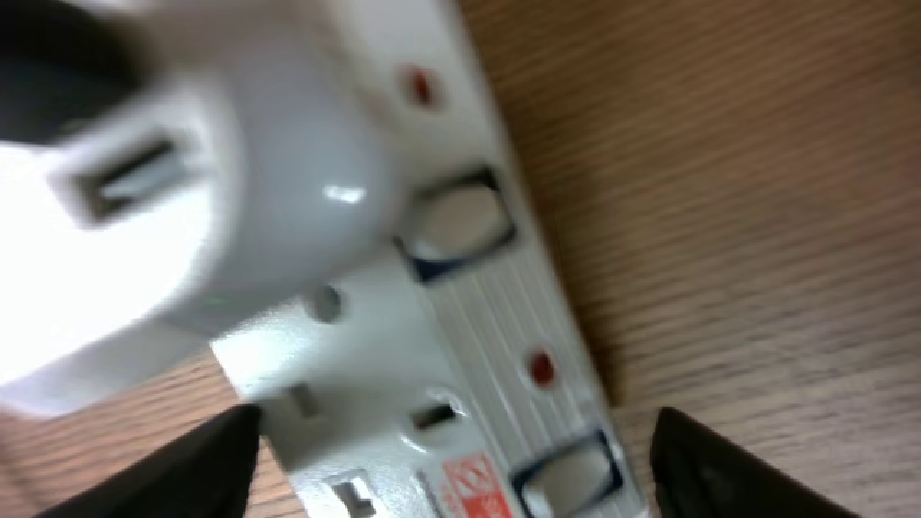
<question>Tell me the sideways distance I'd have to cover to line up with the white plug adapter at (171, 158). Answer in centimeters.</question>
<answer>3.3 left</answer>
